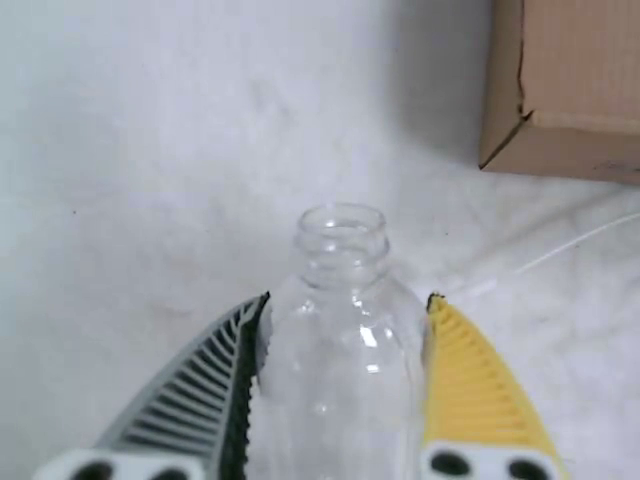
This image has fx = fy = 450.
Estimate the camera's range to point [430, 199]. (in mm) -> 169 millimetres
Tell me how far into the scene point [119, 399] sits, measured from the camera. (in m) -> 0.180 metres
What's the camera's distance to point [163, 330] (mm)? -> 180 millimetres
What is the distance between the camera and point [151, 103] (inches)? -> 7.5 inches
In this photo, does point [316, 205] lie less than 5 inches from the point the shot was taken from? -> No
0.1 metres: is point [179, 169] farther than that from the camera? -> Yes
